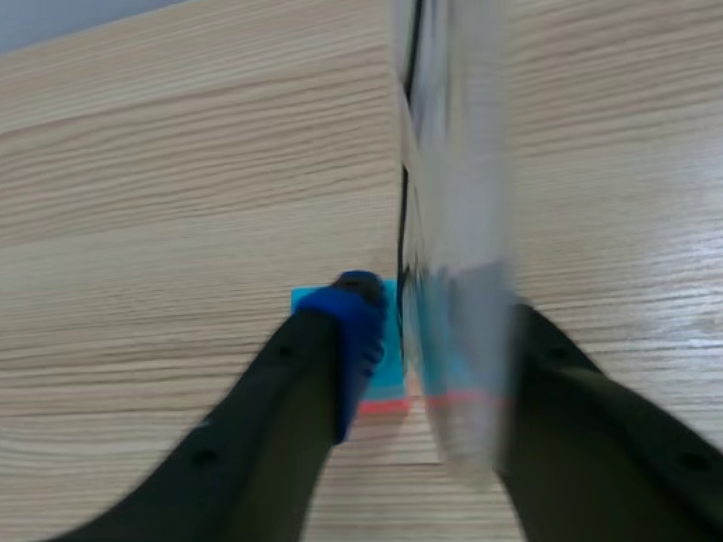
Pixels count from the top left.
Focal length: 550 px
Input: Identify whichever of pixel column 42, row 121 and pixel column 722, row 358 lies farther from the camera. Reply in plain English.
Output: Pixel column 42, row 121 is further away.
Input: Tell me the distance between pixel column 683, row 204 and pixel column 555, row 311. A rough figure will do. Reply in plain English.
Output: Straight line: 0.06 metres.
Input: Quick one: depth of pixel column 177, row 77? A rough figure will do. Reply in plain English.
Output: I'd estimate 0.31 metres.
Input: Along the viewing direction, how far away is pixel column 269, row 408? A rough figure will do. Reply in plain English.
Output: The depth is 0.10 metres.
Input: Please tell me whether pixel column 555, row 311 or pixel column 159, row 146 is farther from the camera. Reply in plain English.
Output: Looks like pixel column 159, row 146.
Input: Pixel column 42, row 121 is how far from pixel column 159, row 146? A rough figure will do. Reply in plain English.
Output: Roughly 0.10 metres.
